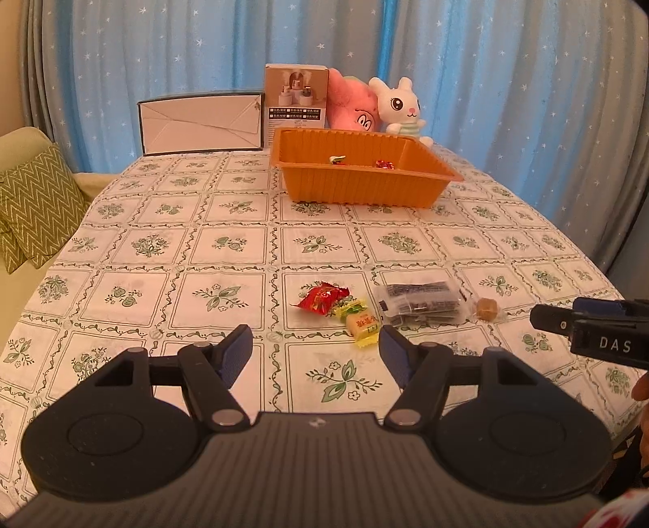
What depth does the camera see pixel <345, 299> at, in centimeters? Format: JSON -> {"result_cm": 28.5}
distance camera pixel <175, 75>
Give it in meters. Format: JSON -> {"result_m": 0.807}
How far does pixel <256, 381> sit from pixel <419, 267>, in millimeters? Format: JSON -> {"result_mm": 217}
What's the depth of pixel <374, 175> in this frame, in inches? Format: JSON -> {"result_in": 15.3}
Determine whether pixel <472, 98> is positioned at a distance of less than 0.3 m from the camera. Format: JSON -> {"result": false}
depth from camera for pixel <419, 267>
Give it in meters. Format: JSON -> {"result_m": 0.330}
